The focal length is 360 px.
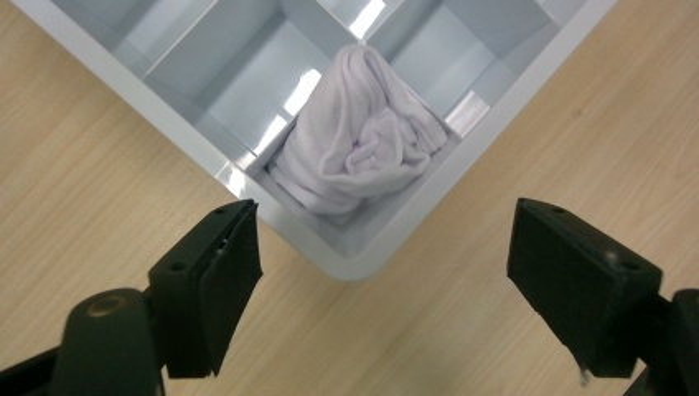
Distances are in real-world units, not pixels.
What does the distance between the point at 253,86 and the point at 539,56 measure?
0.483 feet

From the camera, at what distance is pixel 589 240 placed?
74 mm

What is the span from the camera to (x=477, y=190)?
22.4cm

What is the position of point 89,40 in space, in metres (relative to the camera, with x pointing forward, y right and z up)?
(0.125, -0.092, 0.056)

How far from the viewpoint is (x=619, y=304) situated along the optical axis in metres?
0.065

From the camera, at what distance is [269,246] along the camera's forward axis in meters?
0.214

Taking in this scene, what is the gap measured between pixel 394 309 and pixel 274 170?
0.115 metres

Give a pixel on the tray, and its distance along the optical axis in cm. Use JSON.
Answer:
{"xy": [356, 268], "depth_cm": 13.7}

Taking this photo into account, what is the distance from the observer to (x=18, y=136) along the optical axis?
0.656 ft

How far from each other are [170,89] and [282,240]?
0.100 metres

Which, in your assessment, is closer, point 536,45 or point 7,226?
point 536,45

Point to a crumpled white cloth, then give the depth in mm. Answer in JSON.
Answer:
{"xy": [358, 137], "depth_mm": 156}

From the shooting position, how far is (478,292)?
8.93 inches

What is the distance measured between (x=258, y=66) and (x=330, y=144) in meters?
0.087

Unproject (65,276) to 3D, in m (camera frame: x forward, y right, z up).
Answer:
(0.204, -0.164, -0.045)

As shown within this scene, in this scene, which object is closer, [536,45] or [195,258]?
[195,258]

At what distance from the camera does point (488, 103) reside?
0.489 ft

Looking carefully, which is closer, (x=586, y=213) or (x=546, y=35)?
(x=546, y=35)

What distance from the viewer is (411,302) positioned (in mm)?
223
